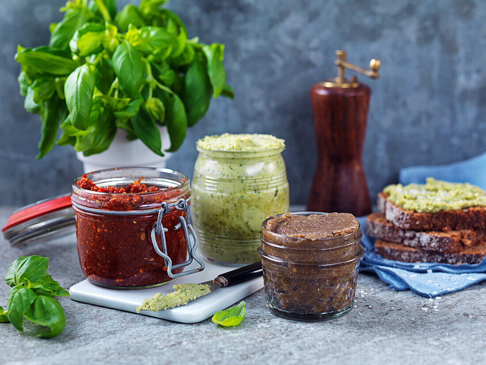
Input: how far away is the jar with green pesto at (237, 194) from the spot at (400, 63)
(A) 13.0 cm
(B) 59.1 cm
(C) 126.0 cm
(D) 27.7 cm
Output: (D) 27.7 cm
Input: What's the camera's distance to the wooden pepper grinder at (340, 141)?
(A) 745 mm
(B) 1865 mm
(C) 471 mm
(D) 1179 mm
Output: (A) 745 mm
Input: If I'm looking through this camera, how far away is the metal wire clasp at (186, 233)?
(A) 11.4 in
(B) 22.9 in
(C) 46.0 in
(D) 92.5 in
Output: (B) 22.9 in
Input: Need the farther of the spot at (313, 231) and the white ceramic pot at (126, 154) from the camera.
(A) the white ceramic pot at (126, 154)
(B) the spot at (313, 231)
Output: (A) the white ceramic pot at (126, 154)
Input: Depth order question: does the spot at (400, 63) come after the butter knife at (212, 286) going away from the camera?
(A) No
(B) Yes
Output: (B) Yes
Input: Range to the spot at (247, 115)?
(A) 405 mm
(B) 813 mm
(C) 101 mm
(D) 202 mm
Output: (B) 813 mm
